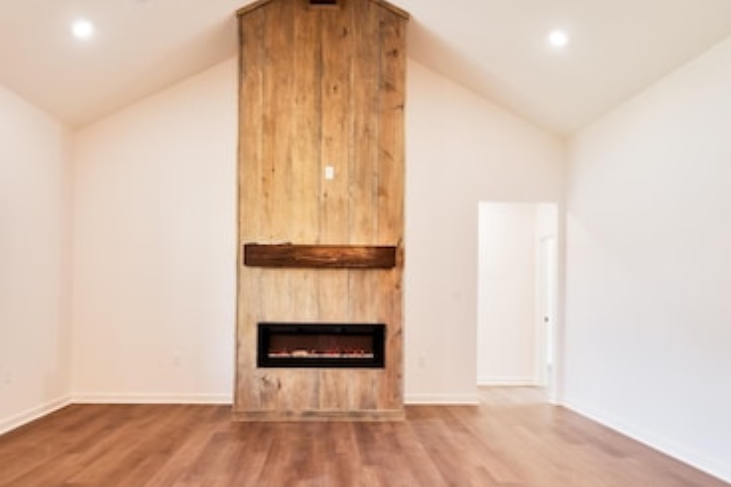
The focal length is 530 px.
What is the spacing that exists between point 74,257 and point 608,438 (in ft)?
18.0

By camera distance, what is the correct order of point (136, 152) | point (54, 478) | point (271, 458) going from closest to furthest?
point (54, 478)
point (271, 458)
point (136, 152)

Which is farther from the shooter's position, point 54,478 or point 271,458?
point 271,458

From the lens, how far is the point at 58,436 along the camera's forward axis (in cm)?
400

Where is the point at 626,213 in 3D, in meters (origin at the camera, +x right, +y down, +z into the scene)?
(2.25, -0.23, 4.95)

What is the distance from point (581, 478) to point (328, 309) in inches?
98.0

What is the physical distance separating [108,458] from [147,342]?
2.13 m

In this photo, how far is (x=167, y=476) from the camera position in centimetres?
319

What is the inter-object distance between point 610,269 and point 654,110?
1.41 meters

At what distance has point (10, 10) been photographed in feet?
11.9

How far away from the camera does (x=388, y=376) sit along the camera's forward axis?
4.95m

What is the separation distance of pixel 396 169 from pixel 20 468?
12.7 ft

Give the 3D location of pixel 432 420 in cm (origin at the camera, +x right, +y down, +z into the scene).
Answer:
(61, 169, 500)

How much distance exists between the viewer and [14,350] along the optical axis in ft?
14.3

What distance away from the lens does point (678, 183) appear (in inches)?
168

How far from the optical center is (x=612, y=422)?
492cm

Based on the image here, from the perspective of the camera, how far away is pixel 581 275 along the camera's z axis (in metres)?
5.73

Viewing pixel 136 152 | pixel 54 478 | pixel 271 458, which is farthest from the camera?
pixel 136 152

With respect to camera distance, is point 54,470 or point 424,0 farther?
point 424,0

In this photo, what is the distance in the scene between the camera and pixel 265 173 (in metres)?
5.02

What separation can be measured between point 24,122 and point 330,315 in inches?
129

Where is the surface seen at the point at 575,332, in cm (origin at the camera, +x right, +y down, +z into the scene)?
(218, 97, 580)

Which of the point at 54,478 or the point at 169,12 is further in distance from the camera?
the point at 169,12
